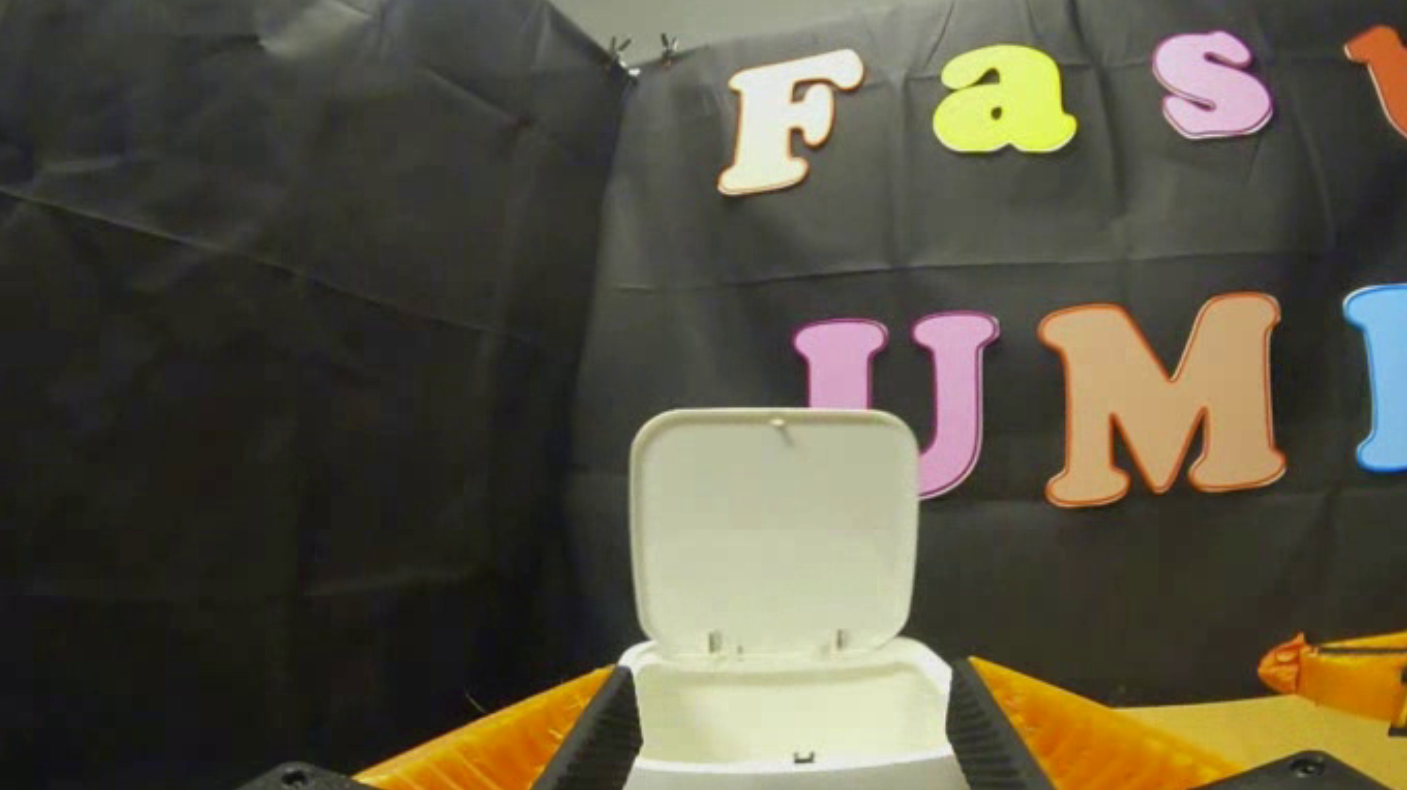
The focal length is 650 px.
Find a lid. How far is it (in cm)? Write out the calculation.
Position in the image: (770, 489)
Edges: (633, 534), (916, 527)
Size in the image = √((916 - 633)² + (534 - 527)²) = 283 px
Physical size ≈ 19.7 cm
Depth = focal length · physical size / size in the image = 650 · 19.7 / 283 = 45.2 cm
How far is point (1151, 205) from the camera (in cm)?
81.6
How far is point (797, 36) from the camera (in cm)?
111.6
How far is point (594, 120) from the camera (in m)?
1.12
